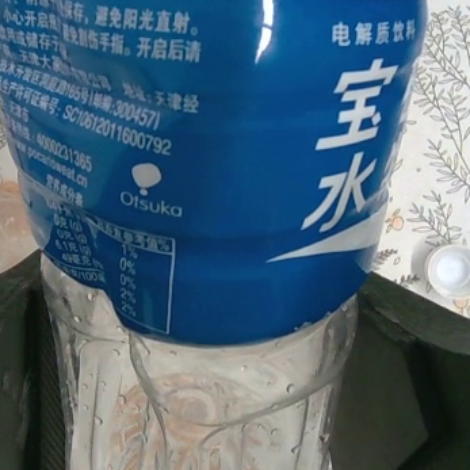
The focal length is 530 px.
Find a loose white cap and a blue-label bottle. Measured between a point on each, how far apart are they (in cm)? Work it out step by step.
Loose white cap: at (455, 272), depth ≈ 30.8 cm
Blue-label bottle: at (210, 117), depth ≈ 5.5 cm
Difference across the image ≈ 16.6 cm
Depth difference = 30.8 - 5.5 = 25.3 cm
Distance = √(difference across the image² + depth difference²) = √(16.6² + 25.3²) = 30.3 cm
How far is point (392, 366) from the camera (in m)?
0.074
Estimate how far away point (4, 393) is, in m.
0.085
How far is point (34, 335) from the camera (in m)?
0.099
